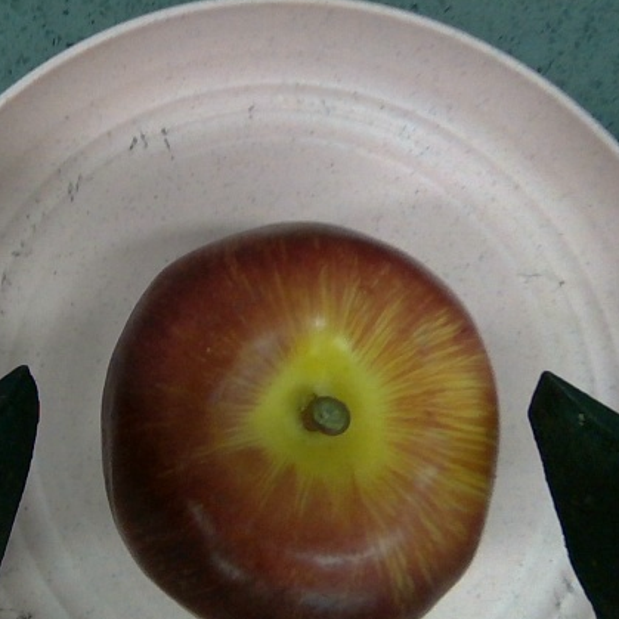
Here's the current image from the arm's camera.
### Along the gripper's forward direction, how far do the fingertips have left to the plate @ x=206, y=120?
~9.3 centimeters

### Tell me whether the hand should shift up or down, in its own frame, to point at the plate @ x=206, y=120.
up

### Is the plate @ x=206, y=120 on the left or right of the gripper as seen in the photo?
left

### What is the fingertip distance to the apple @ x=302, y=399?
~0.9 centimeters

